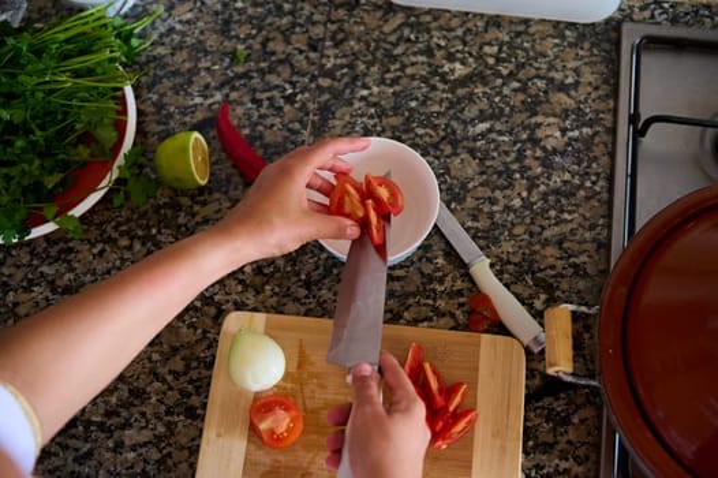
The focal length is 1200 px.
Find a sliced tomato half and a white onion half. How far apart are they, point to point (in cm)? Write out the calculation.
Sliced tomato half: at (276, 421), depth ~ 125.0 cm
White onion half: at (255, 361), depth ~ 125.7 cm
Offset in the image plane ~ 6.6 cm
Depth offset = 125.7 - 125.0 = 0.7 cm
Distance = sqrt(offset in the image plane**2 + depth offset**2) = sqrt(6.6**2 + 0.7**2) = 6.6 cm
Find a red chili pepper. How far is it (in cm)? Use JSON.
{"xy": [238, 146], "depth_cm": 139.2}
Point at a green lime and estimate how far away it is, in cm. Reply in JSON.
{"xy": [183, 160], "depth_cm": 134.7}
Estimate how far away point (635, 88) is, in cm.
137.9
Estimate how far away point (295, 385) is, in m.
1.29
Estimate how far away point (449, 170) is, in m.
1.39
